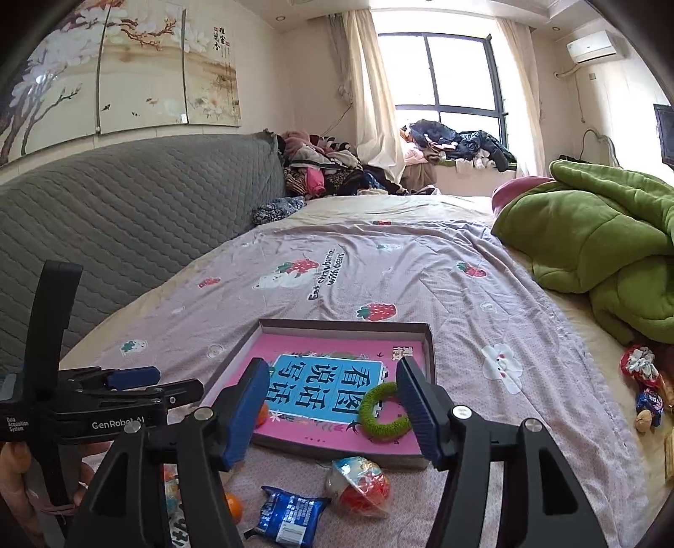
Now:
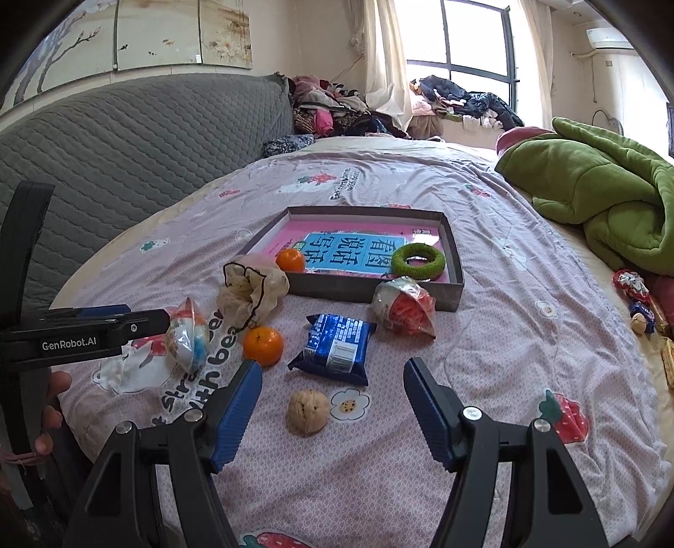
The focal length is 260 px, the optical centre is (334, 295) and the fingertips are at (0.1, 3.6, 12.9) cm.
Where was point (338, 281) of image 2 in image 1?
[295, 446]
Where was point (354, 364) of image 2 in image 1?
[301, 544]
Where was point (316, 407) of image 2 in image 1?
out of view
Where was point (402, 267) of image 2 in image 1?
[368, 423]
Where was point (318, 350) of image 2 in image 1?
[268, 530]
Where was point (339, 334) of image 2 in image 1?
[289, 515]
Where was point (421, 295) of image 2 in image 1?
[374, 483]
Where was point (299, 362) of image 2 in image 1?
[253, 533]
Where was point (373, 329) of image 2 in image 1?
[326, 504]
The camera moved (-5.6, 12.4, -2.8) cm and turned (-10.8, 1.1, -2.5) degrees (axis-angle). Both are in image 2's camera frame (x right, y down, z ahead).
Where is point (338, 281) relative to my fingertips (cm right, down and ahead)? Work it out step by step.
Same point in image 1: (295, 446)
Lens distortion: too large to triangulate
Estimated depth ≈ 28.8 cm
Right of the camera = (x − centre x) × depth / focal length = (338 − 334) × 28.8 / 260 = 0.4 cm
Down from the camera = (y − centre y) × depth / focal length = (281 − 295) × 28.8 / 260 = -1.6 cm
From the fingertips = (right, down, depth) − fingertips = (0.4, -1.6, 28.8) − (0.1, 3.6, 12.9) = (0.3, -5.2, 15.9) cm
Would closing now pinch that exact spot? no
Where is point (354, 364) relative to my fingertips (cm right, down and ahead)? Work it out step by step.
Same point in image 1: (301, 544)
Lens distortion: too large to triangulate
Estimated depth ≈ 20.5 cm
Right of the camera ≈ 1.6 cm
Down from the camera ≈ 5.7 cm
From the fingertips = (right, down, depth) − fingertips = (1.6, 5.7, 20.5) − (0.1, 3.6, 12.9) = (1.5, 2.1, 7.6) cm
Would closing now pinch that exact spot? no
